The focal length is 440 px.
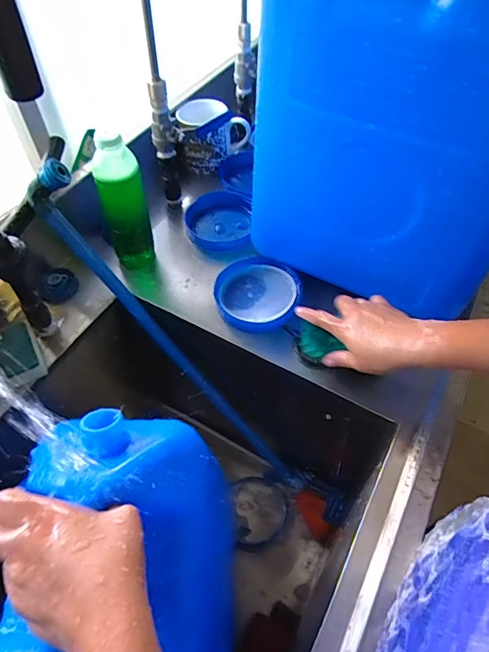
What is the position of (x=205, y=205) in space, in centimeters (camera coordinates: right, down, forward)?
(-6.5, -20.2, 73.5)

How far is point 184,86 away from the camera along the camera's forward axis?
1.30m

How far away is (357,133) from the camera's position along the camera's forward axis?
440 mm

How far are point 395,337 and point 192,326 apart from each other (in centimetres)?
28.2

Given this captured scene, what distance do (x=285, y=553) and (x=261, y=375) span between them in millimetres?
345

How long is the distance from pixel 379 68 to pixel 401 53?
0.072 ft

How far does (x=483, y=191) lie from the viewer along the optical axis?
1.429ft

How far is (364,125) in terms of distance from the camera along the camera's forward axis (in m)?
0.43

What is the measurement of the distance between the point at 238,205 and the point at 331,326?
0.32 m

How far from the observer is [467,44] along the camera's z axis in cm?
35.5

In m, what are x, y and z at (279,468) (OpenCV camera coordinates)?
(0.063, 0.257, 0.791)

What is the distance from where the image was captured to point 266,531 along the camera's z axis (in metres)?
0.77

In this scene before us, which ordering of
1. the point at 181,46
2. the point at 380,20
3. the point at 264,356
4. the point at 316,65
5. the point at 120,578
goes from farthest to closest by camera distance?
the point at 181,46 > the point at 264,356 > the point at 316,65 > the point at 380,20 > the point at 120,578

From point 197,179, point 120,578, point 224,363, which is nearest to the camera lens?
point 120,578

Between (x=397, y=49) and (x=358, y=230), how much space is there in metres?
0.19

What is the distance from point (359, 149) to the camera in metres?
0.45

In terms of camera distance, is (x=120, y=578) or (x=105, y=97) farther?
(x=105, y=97)

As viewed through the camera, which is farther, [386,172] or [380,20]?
[386,172]

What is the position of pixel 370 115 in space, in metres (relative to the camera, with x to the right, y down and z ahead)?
(0.121, -0.203, 0.423)

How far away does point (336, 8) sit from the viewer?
0.39 metres

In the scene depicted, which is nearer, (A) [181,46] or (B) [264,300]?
(B) [264,300]

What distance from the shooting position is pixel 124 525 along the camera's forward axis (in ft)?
0.97

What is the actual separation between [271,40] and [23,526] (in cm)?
47.3
